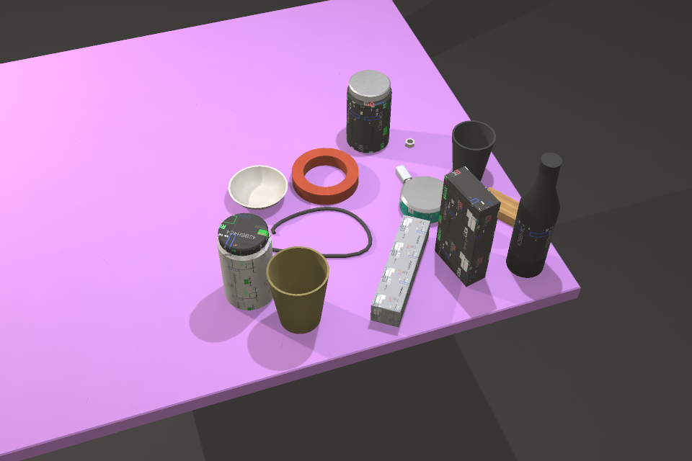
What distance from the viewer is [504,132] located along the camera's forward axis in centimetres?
277.7

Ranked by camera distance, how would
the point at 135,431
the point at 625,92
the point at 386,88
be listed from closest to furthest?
1. the point at 386,88
2. the point at 135,431
3. the point at 625,92

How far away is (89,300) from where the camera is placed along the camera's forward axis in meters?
1.35

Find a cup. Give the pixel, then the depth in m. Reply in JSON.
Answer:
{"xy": [474, 140], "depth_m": 1.506}

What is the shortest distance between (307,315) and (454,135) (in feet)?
1.39

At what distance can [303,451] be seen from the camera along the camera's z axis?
204.5 centimetres

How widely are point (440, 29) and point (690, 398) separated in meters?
1.59

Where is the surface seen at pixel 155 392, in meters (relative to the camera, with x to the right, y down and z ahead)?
(-0.271, 0.231, 1.241)

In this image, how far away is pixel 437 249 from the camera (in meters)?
1.41

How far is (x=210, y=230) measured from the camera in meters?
1.44

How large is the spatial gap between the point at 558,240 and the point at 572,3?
46.72 inches

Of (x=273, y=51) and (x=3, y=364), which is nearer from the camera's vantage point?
(x=3, y=364)

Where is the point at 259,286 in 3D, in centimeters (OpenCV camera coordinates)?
(-12.9, 8.3, 129.3)

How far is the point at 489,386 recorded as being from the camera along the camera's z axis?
216.5cm

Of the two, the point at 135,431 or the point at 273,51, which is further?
the point at 135,431

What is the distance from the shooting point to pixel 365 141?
5.045 feet

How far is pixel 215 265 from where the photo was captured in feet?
4.57

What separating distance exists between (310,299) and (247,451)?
3.058 ft
